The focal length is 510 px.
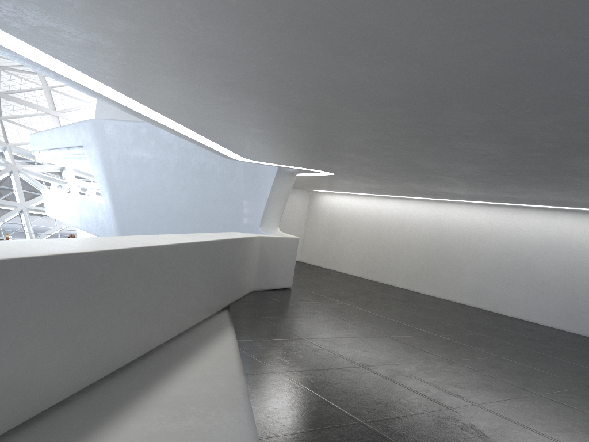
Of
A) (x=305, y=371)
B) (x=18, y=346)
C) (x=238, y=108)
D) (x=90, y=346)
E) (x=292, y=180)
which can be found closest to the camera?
(x=18, y=346)

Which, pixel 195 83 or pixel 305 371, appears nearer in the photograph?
pixel 195 83

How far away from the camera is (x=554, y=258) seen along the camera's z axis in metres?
16.8

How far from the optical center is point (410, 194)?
19.4 m

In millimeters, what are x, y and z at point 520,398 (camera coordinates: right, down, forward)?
(3660, 2869, 8248)

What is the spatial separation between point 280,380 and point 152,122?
529cm

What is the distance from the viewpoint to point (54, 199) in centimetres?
3526

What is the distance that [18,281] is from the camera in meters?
4.69

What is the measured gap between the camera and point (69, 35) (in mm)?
4900

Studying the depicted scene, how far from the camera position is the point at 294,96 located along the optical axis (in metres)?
6.25

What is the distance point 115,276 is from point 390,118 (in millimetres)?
4163

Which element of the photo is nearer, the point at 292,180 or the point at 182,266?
the point at 182,266

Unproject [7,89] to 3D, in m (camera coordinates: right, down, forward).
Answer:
(-27.39, -12.55, 48.72)

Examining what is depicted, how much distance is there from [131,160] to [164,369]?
18.2 meters

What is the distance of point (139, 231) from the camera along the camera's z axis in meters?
23.5

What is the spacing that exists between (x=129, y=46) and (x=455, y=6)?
3.19 m

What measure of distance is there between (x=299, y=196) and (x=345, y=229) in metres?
3.59

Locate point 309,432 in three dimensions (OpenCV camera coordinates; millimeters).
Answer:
(166, 2390, 5768)

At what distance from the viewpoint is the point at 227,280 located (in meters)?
12.1

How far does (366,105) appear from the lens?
6292 millimetres

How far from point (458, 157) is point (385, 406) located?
4955 millimetres

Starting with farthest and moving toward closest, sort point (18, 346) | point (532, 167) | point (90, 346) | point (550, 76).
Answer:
point (532, 167)
point (90, 346)
point (18, 346)
point (550, 76)

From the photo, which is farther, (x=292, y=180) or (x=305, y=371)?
(x=292, y=180)
